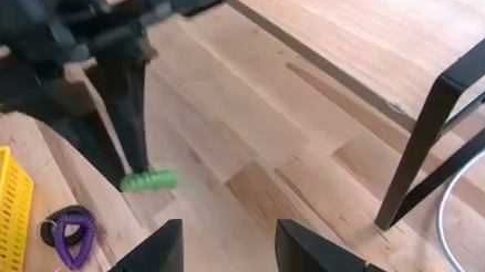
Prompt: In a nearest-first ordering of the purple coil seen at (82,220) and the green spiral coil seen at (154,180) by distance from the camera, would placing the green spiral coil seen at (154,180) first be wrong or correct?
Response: correct

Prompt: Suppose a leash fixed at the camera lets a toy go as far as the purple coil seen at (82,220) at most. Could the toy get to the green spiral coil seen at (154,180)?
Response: yes

